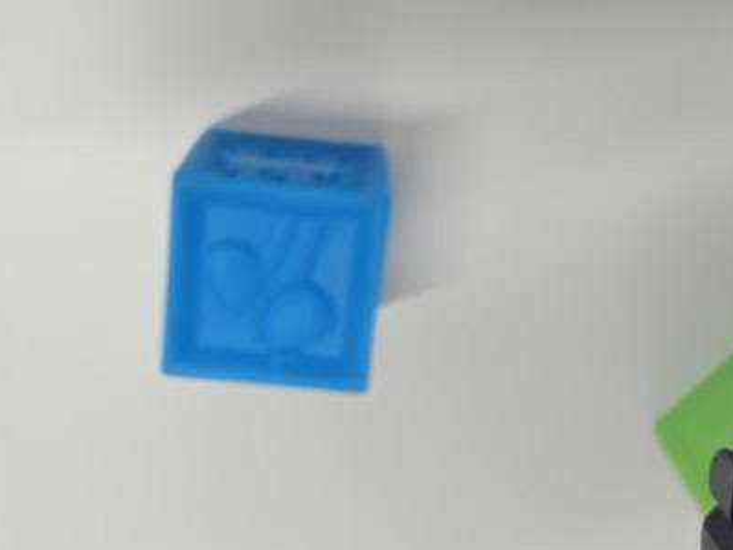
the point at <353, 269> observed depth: 9 in
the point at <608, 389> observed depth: 12 in
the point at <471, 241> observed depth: 11 in
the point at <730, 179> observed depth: 11 in
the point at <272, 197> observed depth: 9 in
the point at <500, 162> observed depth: 11 in
